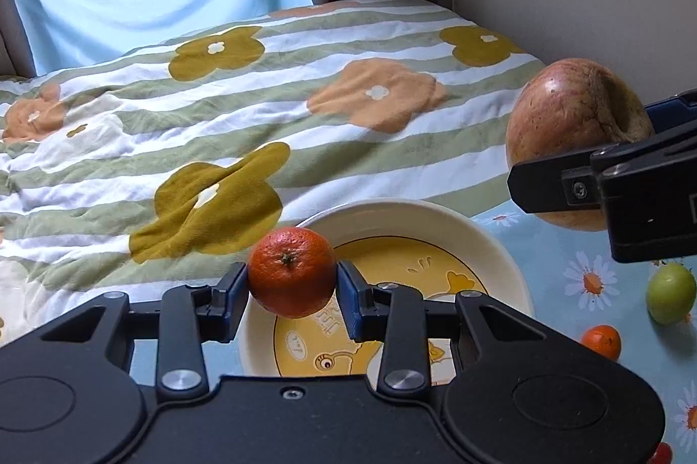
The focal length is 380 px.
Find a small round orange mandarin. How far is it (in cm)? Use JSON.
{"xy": [292, 271], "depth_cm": 13.3}
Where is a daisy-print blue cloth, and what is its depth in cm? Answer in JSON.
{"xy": [602, 289], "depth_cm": 23.2}
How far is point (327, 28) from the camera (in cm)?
98.6
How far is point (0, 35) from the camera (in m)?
1.02
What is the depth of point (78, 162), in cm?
74.8
